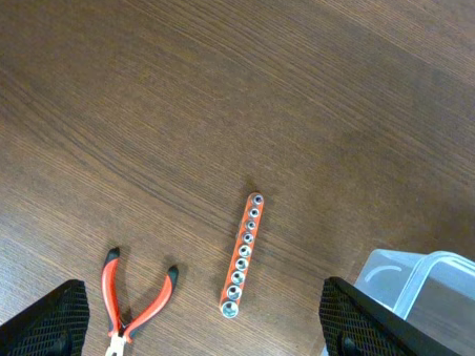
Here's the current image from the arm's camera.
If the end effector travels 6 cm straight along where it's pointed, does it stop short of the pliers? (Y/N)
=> Y
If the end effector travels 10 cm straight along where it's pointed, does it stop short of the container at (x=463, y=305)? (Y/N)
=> Y
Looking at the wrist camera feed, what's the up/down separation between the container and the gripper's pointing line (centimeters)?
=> 20.1 cm down
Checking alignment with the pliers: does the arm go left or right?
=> left
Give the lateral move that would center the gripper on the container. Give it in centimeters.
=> 26.6 cm to the right
